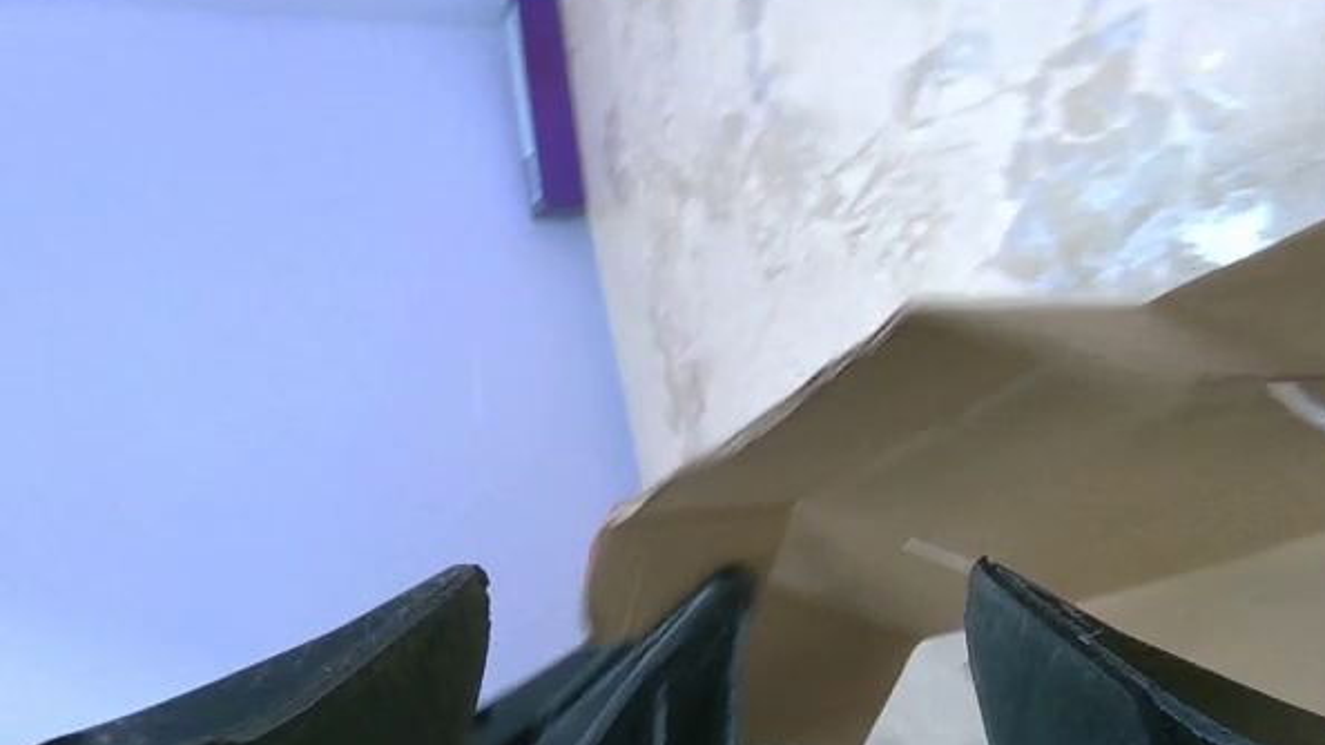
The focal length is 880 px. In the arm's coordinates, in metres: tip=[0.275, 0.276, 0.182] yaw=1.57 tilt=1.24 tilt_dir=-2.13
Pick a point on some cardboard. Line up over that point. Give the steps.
Cardboard: at (1107, 449)
Where the gripper would land: (1295, 479)
Offset right in the picture ≈ -0.014 m
Offset up in the picture ≈ 0.009 m
Picture right, in the arm's axes = (cos(yaw), sin(yaw)) = (cos(1.57), sin(1.57)) = (0.001, 1.000)
Picture up, in the arm's axes = (-sin(yaw), cos(yaw)) = (-1.000, 0.001)
Move = offset right · picture right + offset up · picture up = -0.014 · (0.001, 1.000) + 0.009 · (-1.000, 0.001) = (-0.009, -0.014) m
New position = tip + move = (0.275, 0.276) + (-0.009, -0.014) = (0.266, 0.262) m
Length of the move = √((-0.009)² + (-0.014)²) = 0.017 m
Lined up before moving (within 0.02 m)? 0.017 < 0.02, so yes
